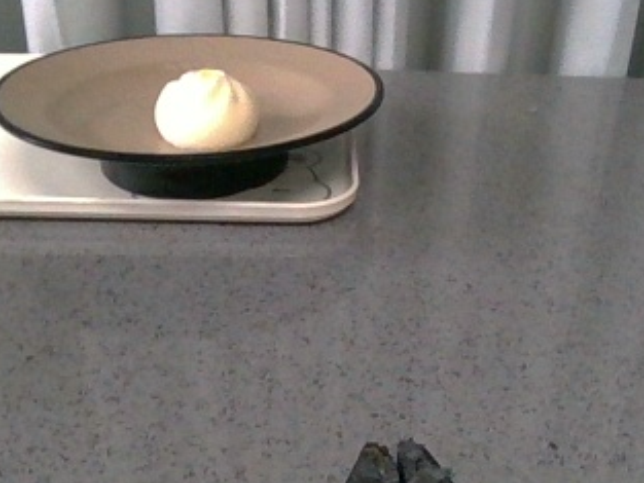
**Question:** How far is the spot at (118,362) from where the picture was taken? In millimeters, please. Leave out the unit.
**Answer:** 334

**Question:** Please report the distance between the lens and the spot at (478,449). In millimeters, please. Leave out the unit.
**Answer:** 294

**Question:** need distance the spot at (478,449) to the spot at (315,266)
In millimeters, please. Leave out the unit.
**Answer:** 145

